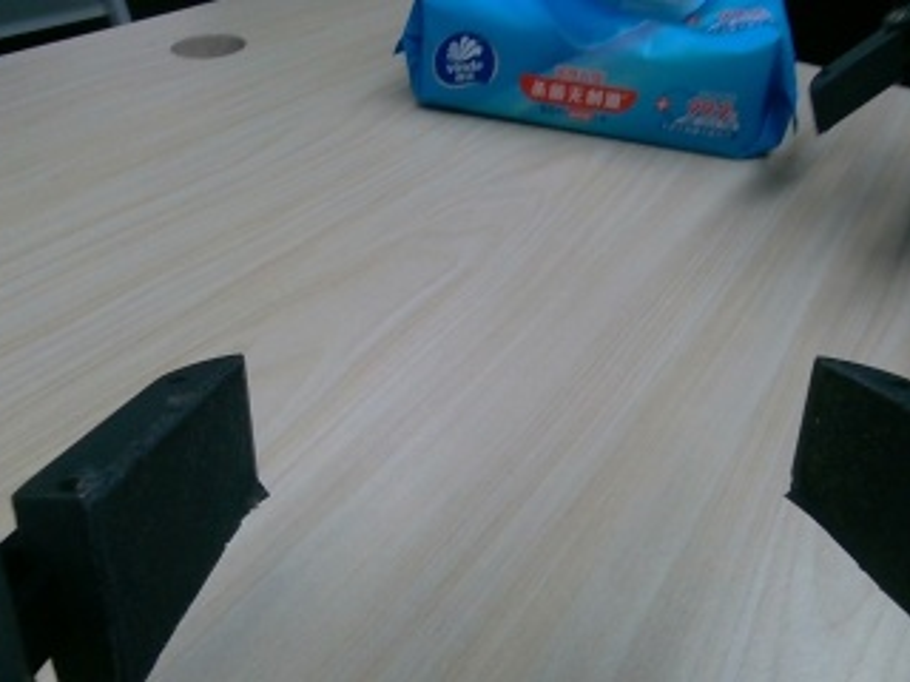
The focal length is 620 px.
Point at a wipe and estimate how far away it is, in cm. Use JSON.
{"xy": [658, 72], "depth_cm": 30.3}
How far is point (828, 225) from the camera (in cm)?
28.1
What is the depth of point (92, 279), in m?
0.238
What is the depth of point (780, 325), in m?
0.231
